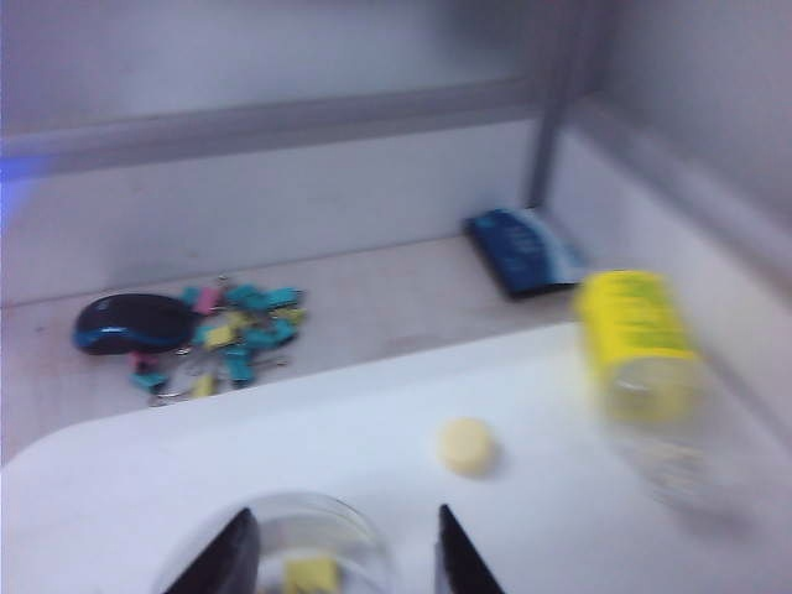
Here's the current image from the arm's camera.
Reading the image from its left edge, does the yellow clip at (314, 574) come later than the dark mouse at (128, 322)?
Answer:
yes
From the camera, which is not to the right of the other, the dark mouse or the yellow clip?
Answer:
the dark mouse
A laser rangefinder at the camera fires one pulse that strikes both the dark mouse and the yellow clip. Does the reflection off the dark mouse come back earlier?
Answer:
no
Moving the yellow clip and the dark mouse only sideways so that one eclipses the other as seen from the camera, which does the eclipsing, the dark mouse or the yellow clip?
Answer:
the yellow clip
